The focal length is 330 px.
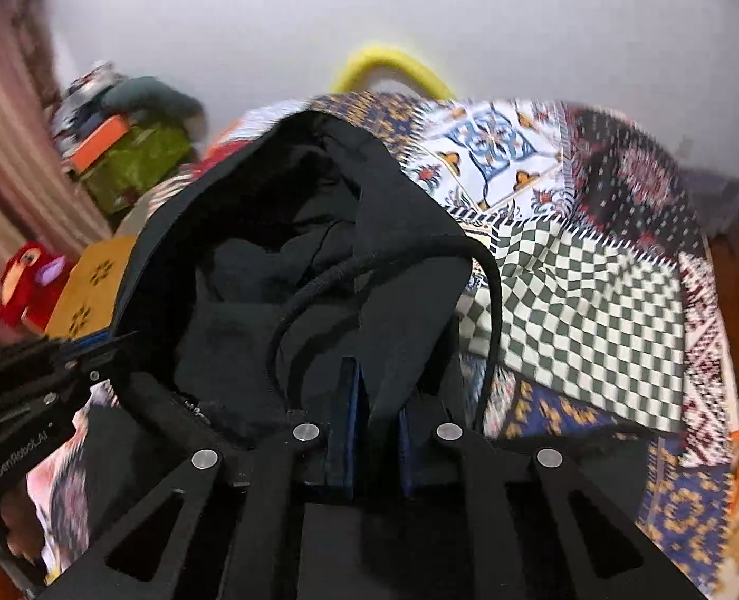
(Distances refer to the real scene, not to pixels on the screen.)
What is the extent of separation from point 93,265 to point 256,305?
72.4cm

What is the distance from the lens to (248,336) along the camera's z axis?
19.0cm

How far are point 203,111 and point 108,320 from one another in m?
1.138

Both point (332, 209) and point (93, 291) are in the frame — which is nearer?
point (332, 209)

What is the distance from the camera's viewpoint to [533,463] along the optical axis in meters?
0.061

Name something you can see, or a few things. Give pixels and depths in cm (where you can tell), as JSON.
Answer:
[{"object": "bedspread", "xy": [587, 299], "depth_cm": 25.6}, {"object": "green bag", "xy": [133, 162], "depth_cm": 97.6}, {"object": "hood", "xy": [297, 236]}, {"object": "black drawstring", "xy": [379, 259]}]

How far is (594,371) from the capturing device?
22.2 centimetres

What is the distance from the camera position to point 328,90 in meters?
1.024

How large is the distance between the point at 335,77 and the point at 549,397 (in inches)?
47.10

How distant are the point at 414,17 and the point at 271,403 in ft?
3.654

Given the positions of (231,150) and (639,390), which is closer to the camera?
(639,390)

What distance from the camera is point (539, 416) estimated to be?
193 mm

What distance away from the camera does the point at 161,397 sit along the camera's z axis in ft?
0.484

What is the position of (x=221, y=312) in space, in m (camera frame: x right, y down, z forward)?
(-0.099, 0.009, 0.202)

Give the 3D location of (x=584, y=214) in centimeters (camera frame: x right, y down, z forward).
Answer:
(23.5, -9.2, 28.9)

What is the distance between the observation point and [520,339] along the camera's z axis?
238 millimetres

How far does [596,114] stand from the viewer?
0.319 meters
